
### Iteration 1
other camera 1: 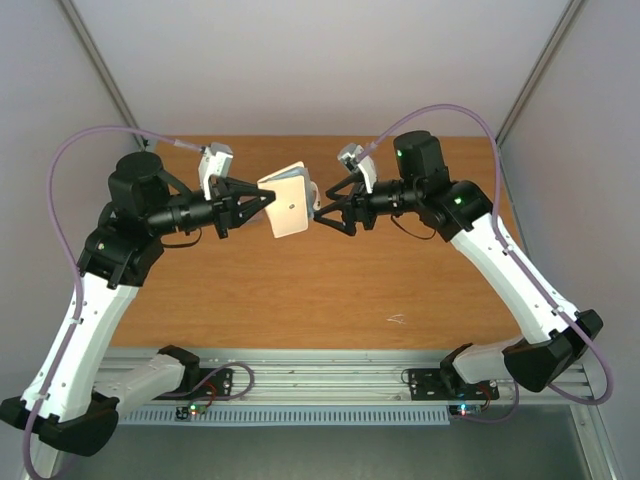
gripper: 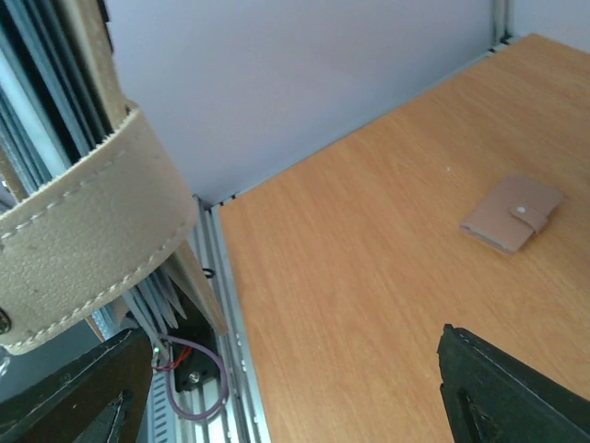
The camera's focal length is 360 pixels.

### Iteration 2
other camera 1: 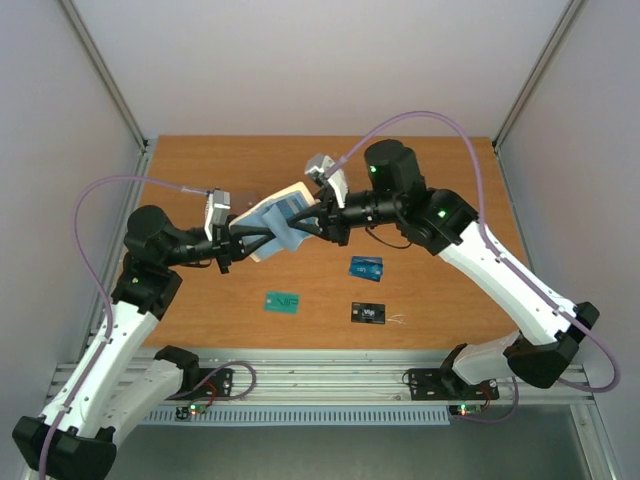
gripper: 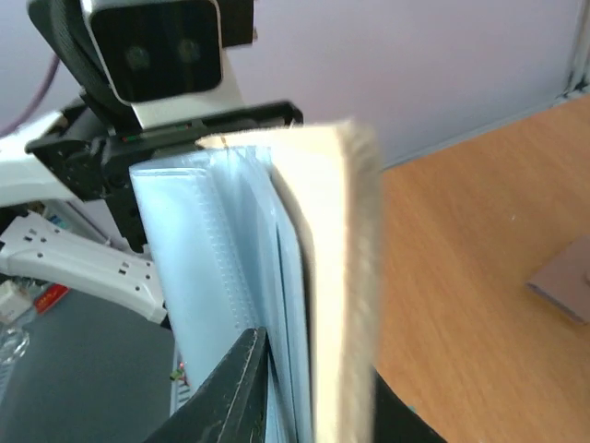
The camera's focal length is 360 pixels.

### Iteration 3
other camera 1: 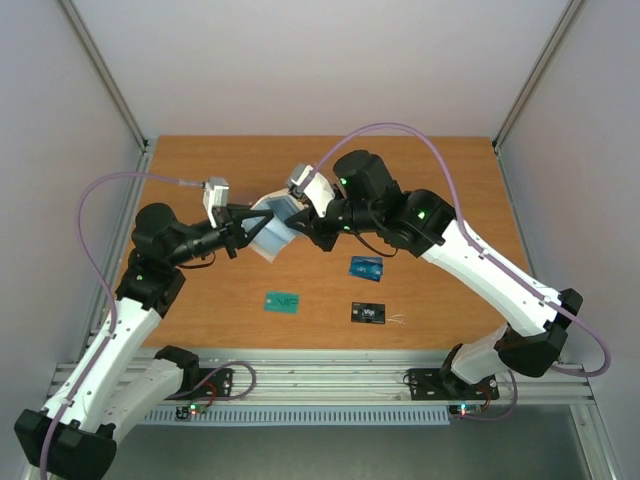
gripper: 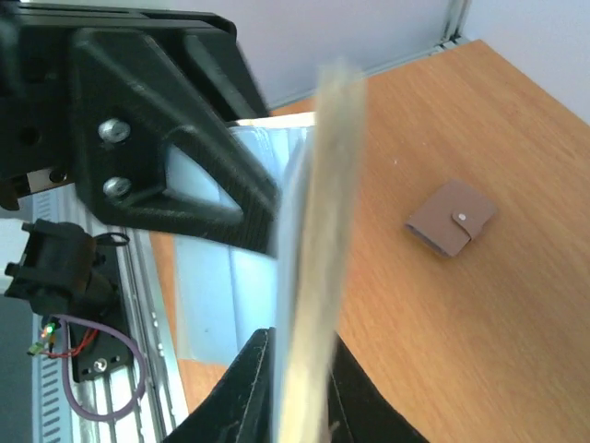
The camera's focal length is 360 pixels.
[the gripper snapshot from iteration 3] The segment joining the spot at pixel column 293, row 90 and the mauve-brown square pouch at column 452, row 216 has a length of 404 mm.
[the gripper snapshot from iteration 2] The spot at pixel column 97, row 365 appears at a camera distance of 603 mm.
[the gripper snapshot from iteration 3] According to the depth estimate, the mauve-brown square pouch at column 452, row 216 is 481 mm from the camera.
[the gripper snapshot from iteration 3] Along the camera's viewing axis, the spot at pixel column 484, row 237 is 484 mm out.
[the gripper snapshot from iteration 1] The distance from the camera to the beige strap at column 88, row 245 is 60 mm.
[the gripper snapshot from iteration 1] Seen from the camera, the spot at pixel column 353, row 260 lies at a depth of 535 mm.
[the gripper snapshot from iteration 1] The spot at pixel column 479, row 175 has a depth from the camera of 536 mm.
